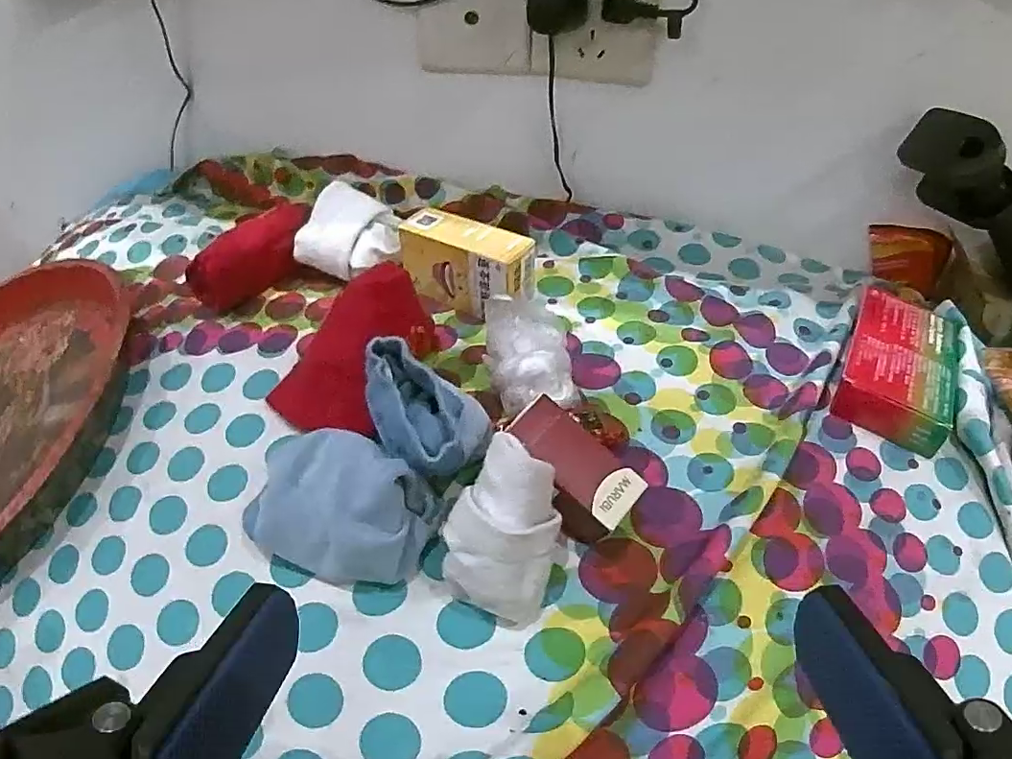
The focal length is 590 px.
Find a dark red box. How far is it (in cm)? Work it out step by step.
Pixel: (581, 466)
Opposite edges: (511, 422), (621, 520)
Span in pixels = sqrt((621 - 511)^2 + (520 - 422)^2) = 147 px
True span ≈ 6.1 cm
Depth = focal length * true span / span in pixels = 590 * 6.1 / 147 = 24.5 cm
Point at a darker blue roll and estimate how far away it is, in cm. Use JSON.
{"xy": [417, 410], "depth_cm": 24.4}
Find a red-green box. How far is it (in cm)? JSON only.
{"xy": [898, 366], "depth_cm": 30.1}
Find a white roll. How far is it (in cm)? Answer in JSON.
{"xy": [342, 233], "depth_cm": 36.4}
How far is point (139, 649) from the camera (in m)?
0.212
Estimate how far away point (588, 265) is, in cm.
39.5
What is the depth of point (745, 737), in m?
0.200
